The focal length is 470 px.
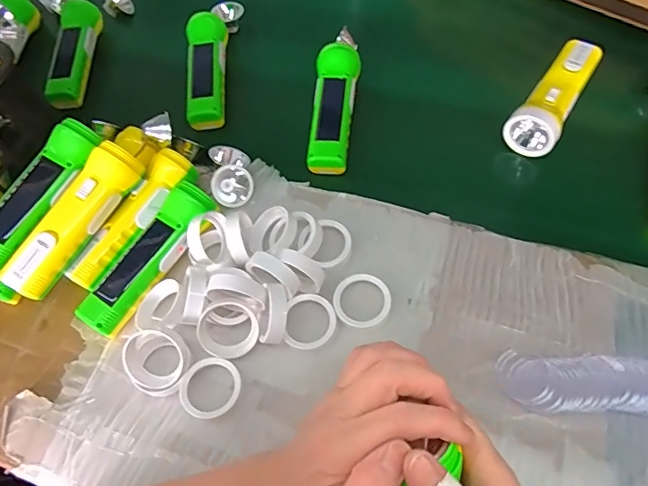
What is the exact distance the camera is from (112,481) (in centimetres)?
38.7

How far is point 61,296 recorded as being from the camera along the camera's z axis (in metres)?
0.481

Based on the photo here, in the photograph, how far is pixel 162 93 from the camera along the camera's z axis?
2.311 ft

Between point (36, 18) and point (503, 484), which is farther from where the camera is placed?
point (36, 18)

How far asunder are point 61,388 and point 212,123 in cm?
32.1

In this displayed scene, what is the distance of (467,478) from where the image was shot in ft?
0.883

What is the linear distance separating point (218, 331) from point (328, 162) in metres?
0.208

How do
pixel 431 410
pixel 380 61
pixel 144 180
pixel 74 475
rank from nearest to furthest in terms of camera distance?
1. pixel 431 410
2. pixel 74 475
3. pixel 144 180
4. pixel 380 61

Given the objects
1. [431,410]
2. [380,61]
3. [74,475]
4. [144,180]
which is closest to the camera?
[431,410]

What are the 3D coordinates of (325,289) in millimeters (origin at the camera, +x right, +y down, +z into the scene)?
(1, 45, 456)

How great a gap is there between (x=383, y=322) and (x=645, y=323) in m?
0.227

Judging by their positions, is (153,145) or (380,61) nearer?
(153,145)

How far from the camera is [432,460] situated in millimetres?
242

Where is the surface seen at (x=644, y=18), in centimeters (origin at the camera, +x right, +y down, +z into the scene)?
(35.9, -25.3, 53.2)

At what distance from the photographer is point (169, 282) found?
469 millimetres

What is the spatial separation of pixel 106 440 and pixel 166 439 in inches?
2.00

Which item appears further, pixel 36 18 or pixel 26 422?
pixel 36 18

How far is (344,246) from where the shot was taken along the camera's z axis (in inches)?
18.50

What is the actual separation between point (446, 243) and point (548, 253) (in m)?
0.095

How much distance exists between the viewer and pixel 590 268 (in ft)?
1.441

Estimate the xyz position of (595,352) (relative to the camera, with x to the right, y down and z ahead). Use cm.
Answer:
(23.2, 9.3, 40.3)

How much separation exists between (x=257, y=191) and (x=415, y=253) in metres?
0.182

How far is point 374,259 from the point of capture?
46.8cm
